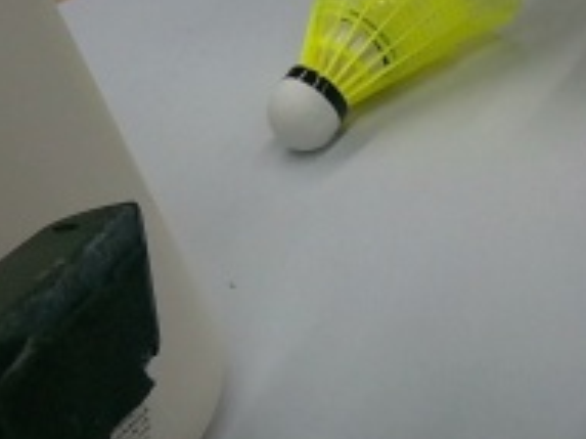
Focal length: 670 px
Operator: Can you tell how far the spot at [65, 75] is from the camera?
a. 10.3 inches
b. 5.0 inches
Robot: b.
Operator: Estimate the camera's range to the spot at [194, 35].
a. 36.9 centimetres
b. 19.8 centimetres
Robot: a.
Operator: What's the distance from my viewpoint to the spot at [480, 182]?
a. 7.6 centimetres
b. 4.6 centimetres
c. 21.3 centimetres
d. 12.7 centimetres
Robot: c.
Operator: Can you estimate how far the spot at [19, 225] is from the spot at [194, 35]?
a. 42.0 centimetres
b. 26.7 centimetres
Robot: b.
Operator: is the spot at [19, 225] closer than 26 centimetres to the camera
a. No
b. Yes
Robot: b.
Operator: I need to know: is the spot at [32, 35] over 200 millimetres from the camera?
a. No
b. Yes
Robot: a.
